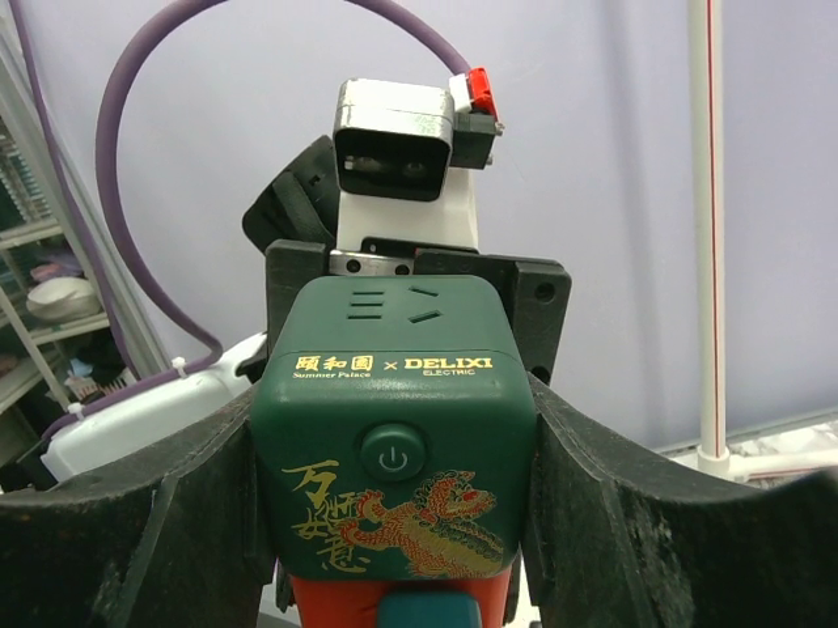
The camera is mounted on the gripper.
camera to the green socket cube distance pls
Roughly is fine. approx. 94 mm
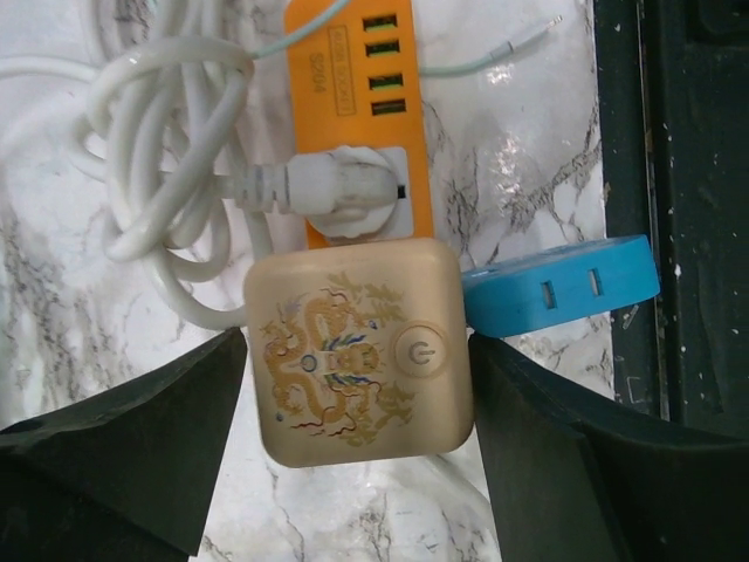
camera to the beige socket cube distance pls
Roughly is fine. approx. 115 mm
